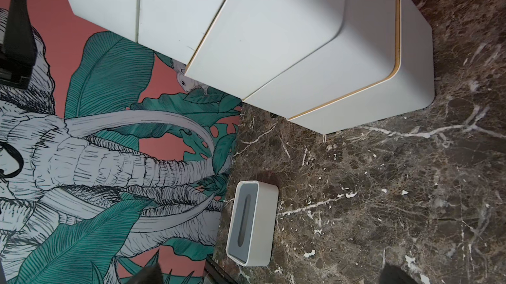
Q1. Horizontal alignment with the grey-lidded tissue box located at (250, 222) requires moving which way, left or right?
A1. left

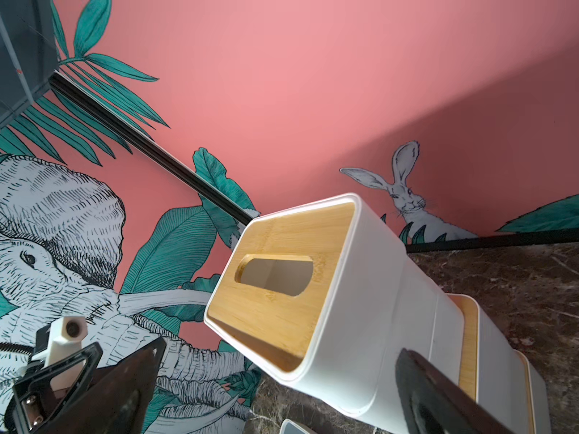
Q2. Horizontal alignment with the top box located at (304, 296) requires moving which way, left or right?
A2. right

